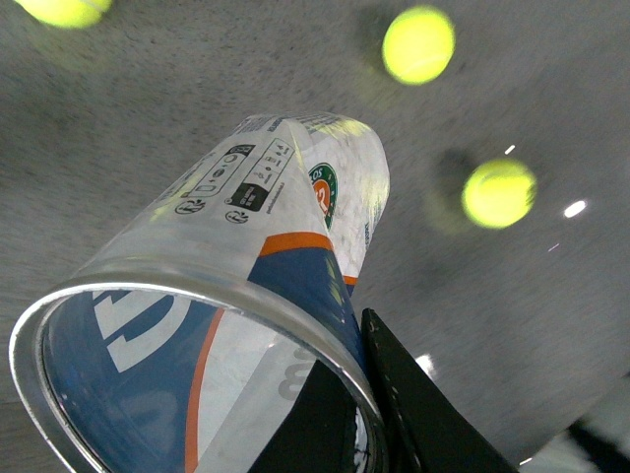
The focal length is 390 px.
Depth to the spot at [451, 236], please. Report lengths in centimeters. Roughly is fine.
42 cm.

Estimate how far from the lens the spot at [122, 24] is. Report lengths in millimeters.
313 mm.

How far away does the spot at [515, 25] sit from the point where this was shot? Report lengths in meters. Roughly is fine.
0.48 m.

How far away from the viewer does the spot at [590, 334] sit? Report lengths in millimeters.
493 mm.

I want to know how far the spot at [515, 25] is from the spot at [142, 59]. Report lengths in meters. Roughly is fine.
0.43 m.

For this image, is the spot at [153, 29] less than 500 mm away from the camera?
Yes.

